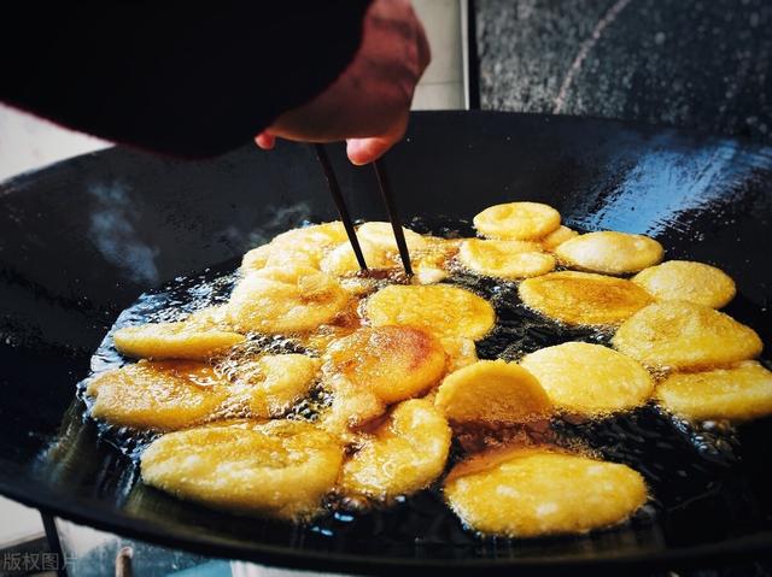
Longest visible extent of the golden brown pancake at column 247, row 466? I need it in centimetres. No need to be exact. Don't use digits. Ten centimetres
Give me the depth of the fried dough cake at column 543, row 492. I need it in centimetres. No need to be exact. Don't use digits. Forty-eight centimetres
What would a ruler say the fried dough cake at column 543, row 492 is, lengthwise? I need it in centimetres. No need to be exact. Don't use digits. Nine centimetres
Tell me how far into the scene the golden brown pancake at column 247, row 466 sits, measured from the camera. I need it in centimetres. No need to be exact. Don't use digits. Forty-nine centimetres
